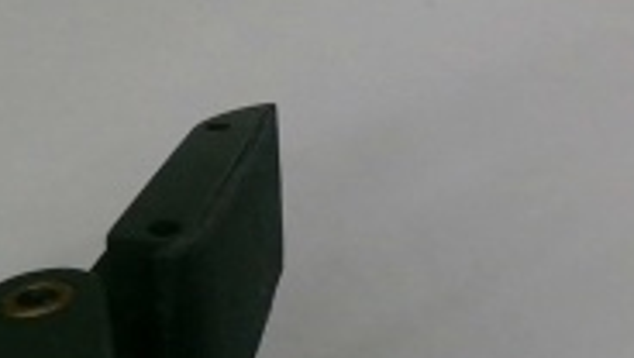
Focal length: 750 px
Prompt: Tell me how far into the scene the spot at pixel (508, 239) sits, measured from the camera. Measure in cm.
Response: 19.1 cm

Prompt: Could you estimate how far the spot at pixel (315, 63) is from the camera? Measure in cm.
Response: 21.5 cm

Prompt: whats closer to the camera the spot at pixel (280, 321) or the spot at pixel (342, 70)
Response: the spot at pixel (280, 321)

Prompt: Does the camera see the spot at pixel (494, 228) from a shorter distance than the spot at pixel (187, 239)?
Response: no

